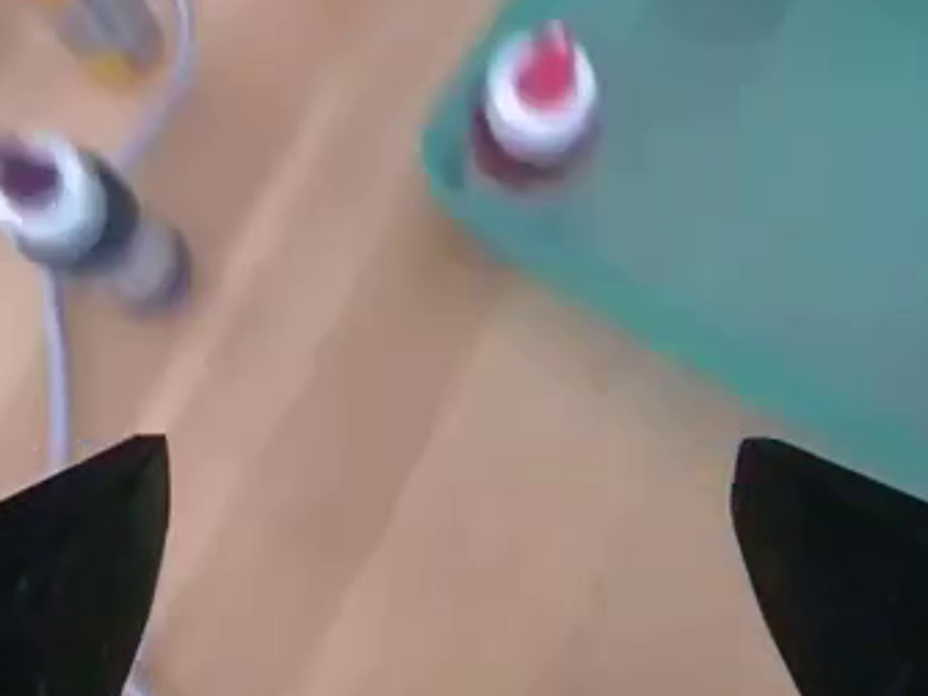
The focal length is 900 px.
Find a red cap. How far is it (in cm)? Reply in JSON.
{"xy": [548, 70], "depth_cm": 22.4}
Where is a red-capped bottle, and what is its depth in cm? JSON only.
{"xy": [537, 125], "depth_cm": 22.7}
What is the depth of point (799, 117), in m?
0.323
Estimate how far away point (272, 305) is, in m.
0.322
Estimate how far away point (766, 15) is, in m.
0.331
